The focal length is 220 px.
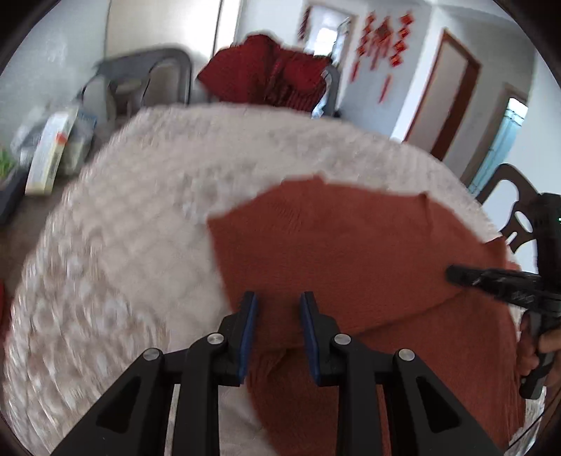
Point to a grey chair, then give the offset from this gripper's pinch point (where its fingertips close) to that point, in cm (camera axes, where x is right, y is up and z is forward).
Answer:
(168, 70), offset (-31.1, 52.9, 28.8)

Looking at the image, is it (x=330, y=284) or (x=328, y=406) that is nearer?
(x=328, y=406)

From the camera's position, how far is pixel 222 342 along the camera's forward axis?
74 mm

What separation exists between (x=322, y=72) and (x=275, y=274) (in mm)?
722

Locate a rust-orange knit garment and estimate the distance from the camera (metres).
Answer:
[351,246], 0.167 metres

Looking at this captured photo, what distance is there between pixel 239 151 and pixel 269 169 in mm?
55

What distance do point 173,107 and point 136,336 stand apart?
47.5 centimetres

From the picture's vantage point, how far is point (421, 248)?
0.19m

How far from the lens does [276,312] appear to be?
0.12 meters

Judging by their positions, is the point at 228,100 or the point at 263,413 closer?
the point at 263,413

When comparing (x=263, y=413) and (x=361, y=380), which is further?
(x=263, y=413)

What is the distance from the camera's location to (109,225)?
151mm

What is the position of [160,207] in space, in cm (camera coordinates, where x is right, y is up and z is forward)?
(-10.7, 3.1, 17.7)

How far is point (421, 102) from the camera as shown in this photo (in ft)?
5.09

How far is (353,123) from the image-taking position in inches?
102.52

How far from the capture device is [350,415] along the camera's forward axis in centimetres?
4.2

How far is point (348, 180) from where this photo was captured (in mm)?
263

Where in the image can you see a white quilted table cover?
(140,228)

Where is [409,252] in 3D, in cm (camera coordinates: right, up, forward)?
(12.8, -1.1, 18.0)

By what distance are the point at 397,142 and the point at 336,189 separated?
0.43m
